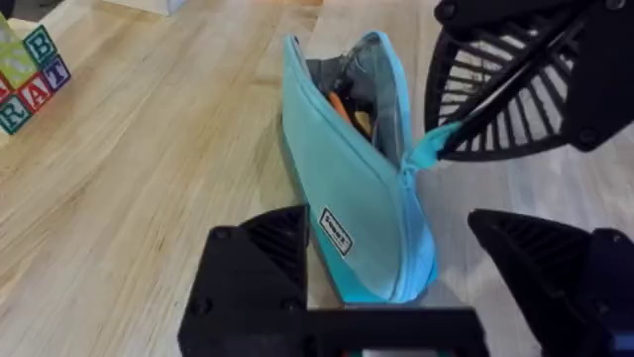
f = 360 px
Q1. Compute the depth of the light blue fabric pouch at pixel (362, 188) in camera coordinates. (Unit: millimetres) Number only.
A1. 226

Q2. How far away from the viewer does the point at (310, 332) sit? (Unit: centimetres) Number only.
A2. 9.4

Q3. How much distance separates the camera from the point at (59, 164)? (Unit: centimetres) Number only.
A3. 31.4

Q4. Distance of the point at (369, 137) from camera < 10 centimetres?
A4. no

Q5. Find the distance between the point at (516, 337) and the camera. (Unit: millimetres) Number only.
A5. 260

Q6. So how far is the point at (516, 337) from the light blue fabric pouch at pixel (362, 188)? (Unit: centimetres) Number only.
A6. 16.2

